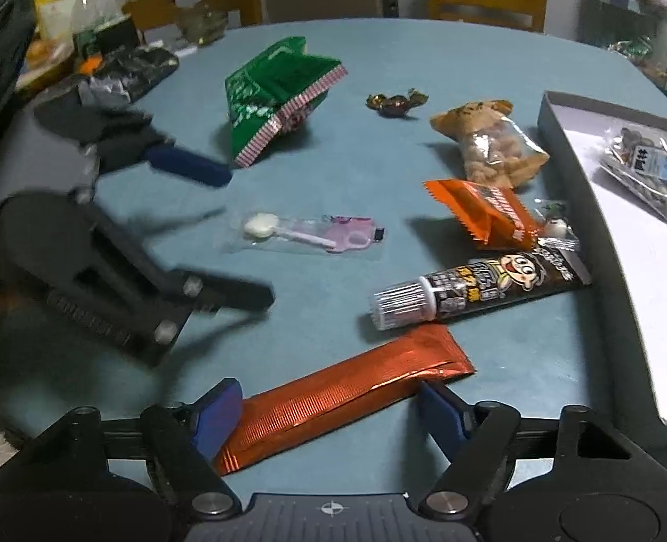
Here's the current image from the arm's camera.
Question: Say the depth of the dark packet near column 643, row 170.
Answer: 0.234 m

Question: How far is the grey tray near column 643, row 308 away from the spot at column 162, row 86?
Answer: 0.637 m

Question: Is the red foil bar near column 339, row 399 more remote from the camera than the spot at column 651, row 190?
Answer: no

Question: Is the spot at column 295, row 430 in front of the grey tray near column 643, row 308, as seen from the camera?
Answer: yes

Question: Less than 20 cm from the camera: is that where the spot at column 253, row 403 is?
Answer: yes

